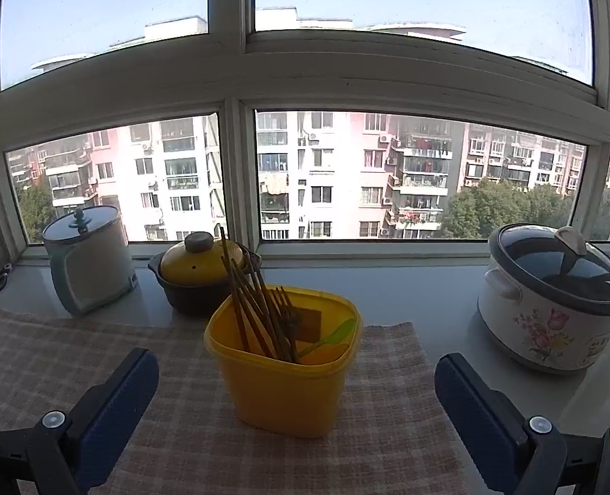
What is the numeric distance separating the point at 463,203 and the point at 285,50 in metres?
0.499

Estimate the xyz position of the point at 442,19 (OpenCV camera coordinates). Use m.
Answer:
(0.279, -0.458, 0.516)

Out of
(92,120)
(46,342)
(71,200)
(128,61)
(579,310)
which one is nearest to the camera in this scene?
(579,310)

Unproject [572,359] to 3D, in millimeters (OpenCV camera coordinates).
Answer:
(384, 156, 342)

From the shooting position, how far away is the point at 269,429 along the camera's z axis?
0.343 m

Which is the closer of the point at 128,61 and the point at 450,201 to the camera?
the point at 128,61

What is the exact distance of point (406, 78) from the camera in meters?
0.514

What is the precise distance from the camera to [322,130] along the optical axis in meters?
0.624

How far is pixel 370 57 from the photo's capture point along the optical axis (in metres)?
0.497

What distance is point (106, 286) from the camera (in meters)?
0.539

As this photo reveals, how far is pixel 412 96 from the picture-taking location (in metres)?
0.532

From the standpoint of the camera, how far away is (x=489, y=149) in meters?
0.640

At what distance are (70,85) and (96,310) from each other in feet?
1.509

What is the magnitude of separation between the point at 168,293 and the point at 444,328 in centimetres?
45.8

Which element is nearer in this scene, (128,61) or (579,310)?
(579,310)

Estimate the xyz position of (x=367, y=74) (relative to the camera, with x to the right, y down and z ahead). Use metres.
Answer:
(0.109, -0.296, 0.512)

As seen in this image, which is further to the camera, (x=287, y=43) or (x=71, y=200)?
(x=71, y=200)

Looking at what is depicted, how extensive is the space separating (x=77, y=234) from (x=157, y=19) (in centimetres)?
42.4

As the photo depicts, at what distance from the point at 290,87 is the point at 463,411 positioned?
21.66 inches

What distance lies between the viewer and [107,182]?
658mm

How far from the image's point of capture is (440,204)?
70.1cm

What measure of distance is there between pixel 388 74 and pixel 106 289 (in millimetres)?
637

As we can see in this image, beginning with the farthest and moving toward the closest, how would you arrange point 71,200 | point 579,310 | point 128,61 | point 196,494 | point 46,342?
point 71,200
point 128,61
point 46,342
point 579,310
point 196,494
